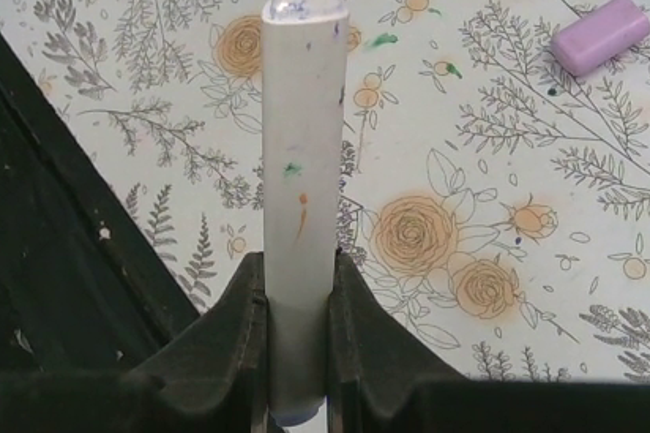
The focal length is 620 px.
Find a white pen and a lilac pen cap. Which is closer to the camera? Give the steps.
White pen: pixel (305, 21), depth ~ 9.0 cm
Lilac pen cap: pixel (617, 26), depth ~ 28.2 cm
Depths: 9.0 < 28.2
Answer: white pen
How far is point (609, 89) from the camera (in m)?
0.29
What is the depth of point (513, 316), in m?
0.28
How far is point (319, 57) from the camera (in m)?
0.09
